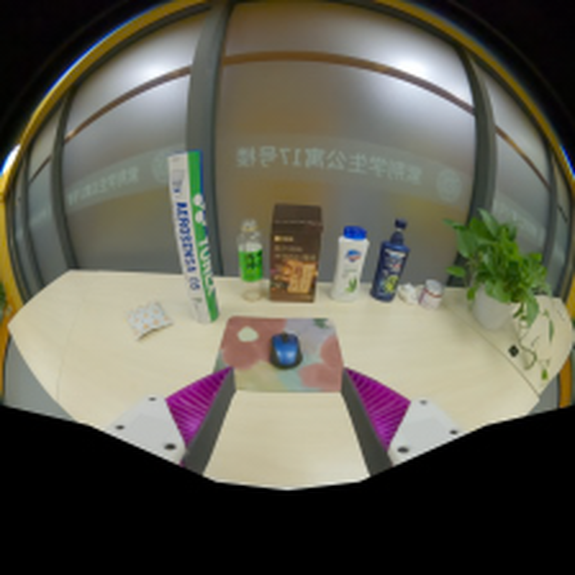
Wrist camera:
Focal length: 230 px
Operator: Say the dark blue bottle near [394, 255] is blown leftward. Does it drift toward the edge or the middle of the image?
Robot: The middle
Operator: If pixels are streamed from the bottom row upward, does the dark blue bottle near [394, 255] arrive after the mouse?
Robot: Yes
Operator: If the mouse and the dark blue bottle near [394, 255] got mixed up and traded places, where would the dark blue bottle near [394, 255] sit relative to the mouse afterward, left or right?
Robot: Left
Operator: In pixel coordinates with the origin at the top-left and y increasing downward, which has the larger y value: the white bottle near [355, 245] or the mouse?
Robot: The mouse
